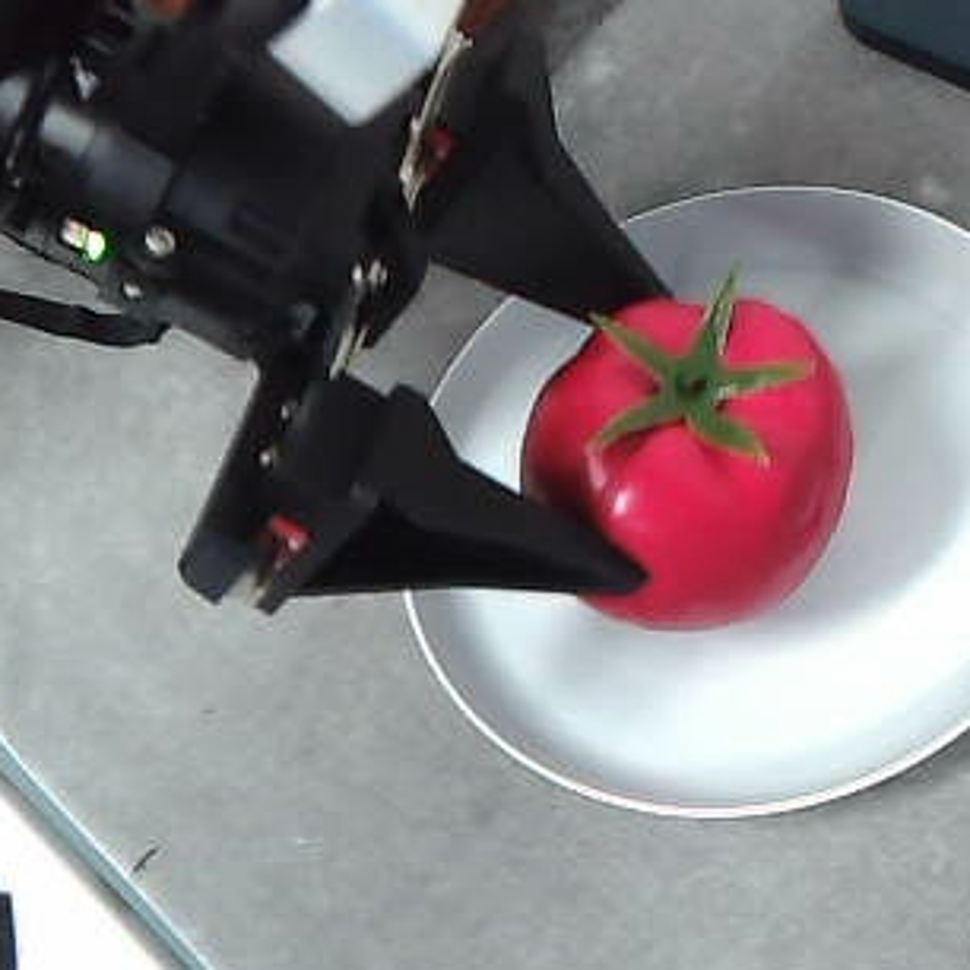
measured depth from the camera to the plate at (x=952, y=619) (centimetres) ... 35.7
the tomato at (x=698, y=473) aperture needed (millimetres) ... 70
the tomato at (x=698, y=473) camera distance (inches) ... 12.6
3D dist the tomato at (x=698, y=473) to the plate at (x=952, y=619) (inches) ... 3.3
